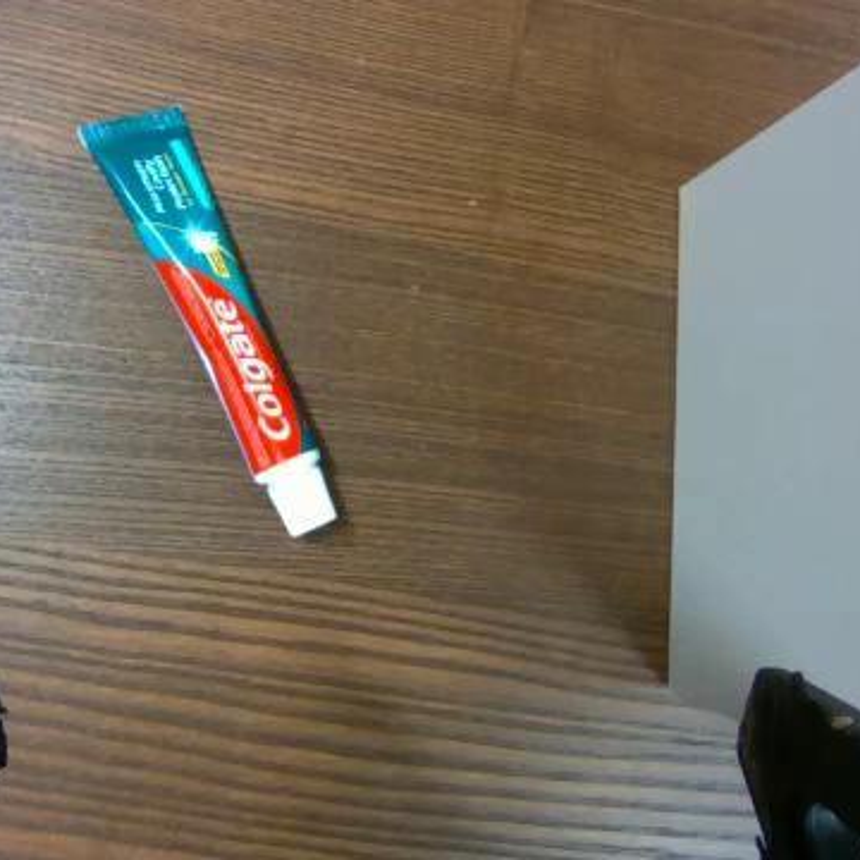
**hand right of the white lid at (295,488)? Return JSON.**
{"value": true}

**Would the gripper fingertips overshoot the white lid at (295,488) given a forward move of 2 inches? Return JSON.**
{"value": false}

